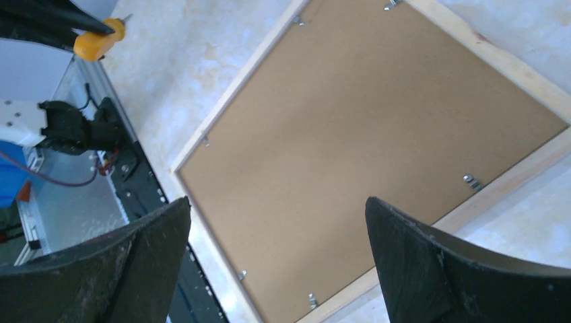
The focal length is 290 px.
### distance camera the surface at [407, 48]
Estimated at 0.319 metres.

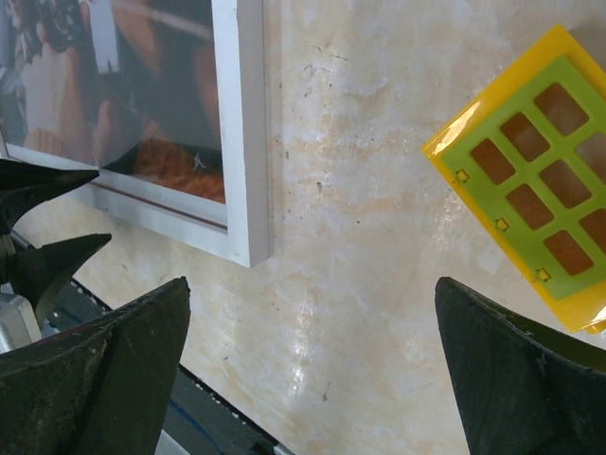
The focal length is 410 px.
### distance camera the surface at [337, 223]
Estimated at 0.251 metres.

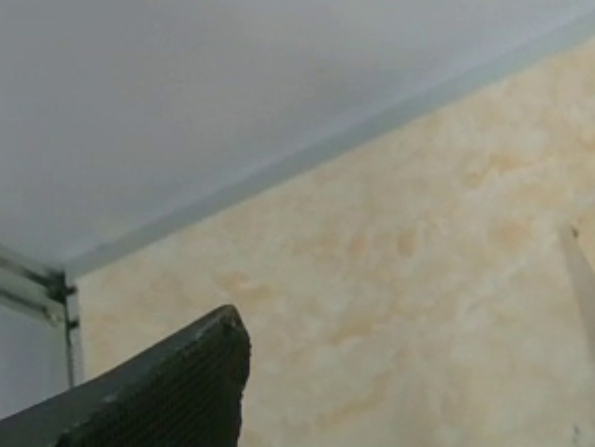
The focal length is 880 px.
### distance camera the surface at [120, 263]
Estimated at 0.715 metres.

